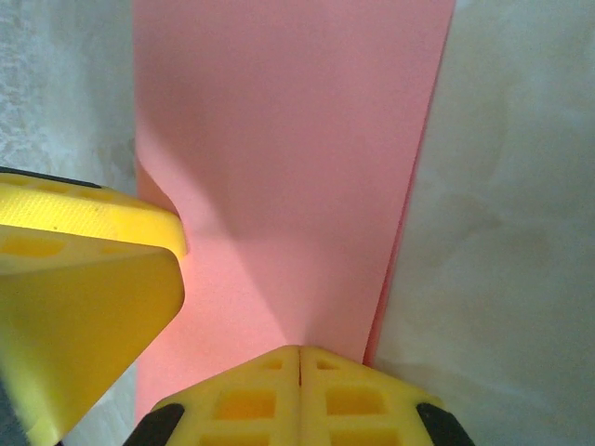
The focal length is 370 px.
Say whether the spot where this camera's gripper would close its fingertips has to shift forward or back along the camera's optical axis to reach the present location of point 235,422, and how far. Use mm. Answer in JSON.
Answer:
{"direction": "back", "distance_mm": 35}

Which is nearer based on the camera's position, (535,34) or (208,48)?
(535,34)

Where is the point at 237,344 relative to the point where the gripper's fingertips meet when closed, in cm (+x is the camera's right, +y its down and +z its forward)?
(-1.9, 0.1, 1.8)

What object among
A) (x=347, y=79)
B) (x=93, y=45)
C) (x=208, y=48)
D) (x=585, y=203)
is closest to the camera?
(x=585, y=203)

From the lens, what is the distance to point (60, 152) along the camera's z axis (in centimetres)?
21.0

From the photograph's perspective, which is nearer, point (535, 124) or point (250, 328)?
point (535, 124)

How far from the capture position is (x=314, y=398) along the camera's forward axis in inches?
2.58

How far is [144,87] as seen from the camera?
0.128 meters

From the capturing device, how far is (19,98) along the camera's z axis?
0.256 metres

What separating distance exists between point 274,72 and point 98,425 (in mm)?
279

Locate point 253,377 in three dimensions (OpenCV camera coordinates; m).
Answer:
(-0.009, 0.030, 0.073)

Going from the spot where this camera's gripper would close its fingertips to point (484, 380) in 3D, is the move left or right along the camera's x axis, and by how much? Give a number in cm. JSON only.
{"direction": "right", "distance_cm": 3.2}

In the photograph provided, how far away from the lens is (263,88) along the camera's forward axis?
87 mm

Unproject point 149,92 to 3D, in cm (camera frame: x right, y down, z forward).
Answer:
(-5.1, -4.7, 12.6)

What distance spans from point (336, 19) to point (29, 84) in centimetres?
24.7

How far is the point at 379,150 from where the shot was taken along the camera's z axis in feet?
0.228

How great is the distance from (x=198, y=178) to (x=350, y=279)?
0.194 ft

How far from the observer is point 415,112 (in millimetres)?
64

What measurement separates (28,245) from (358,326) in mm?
69

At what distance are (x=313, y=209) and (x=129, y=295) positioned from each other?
4.2 centimetres

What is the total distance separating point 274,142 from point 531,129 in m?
0.053

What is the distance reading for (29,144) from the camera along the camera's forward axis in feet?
0.848

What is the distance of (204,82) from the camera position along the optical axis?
0.338 ft

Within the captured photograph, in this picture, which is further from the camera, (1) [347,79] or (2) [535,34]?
(1) [347,79]

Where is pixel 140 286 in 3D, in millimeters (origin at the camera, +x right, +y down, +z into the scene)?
(-32, 12, 74)

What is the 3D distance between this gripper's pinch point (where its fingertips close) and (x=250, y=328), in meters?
0.020

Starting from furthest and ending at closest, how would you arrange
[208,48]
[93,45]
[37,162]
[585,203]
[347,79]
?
[37,162] → [93,45] → [208,48] → [347,79] → [585,203]
